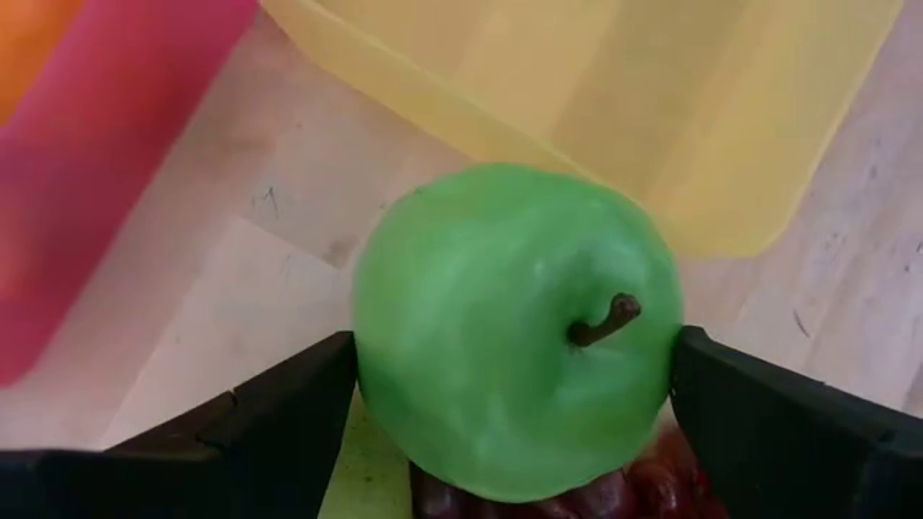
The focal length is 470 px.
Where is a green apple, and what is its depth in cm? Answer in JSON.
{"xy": [504, 332], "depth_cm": 7.8}
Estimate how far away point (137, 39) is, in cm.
13.7
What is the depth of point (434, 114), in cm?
18.1
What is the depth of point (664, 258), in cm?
9.5
